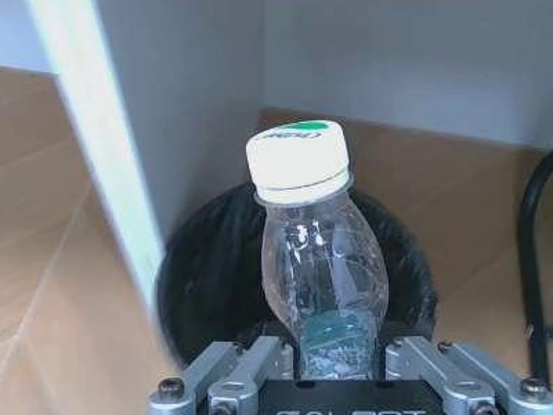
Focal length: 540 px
Point (11, 86) — depth (cm)? No need to be exact.
97
Judging by depth only, is point (76, 406) nearer to the viewer than point (506, 148)? Reply YES or NO.
YES
If I'm looking through this camera, how far away is point (75, 298) (cm)? No need to be exact.
74
